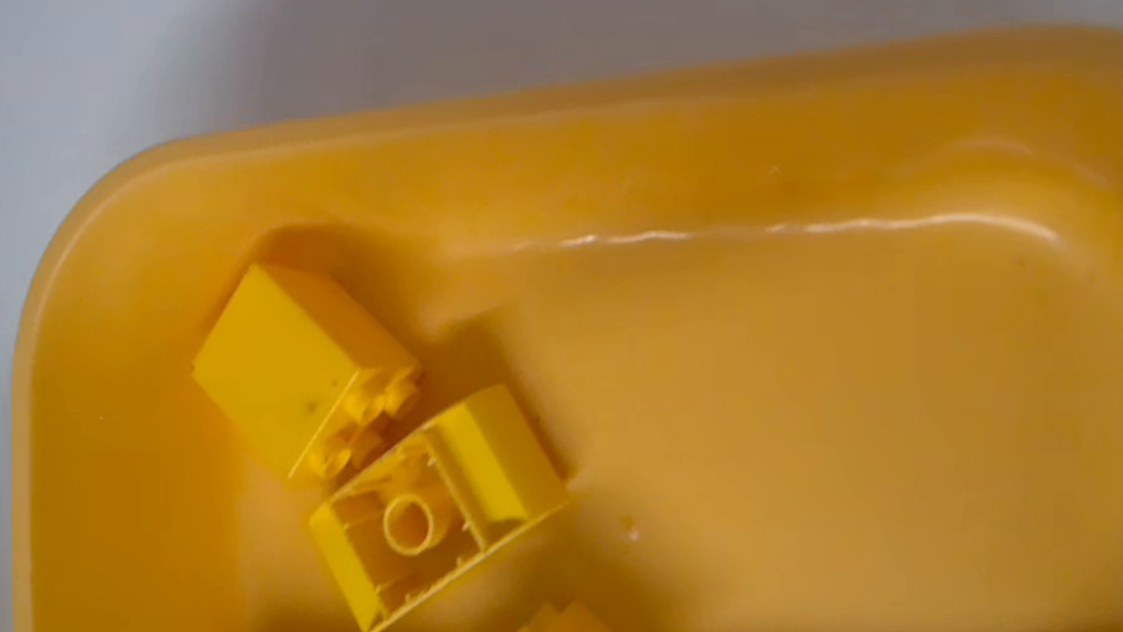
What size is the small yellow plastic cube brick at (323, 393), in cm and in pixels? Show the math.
Actual span ~ 4.8 cm
Endpoints: (229, 299), (376, 447)
Span in pixels = sqrt((376 - 229)**2 + (447 - 299)**2) = 209 px
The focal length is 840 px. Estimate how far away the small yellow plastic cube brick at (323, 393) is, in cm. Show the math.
Depth = focal length * actual span / span in pixels = 840 * 4.8 / 209 = 19.3 cm
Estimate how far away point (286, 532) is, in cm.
23.1
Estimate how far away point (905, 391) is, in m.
0.183
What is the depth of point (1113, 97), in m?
0.118
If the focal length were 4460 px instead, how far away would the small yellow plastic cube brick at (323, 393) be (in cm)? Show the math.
Depth = focal length * actual span / span in pixels = 4460 * 4.8 / 209 = 102.4 cm
